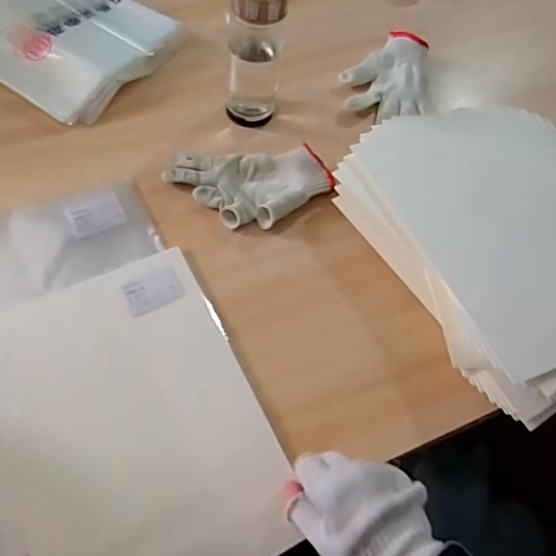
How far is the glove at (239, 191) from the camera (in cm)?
61.4
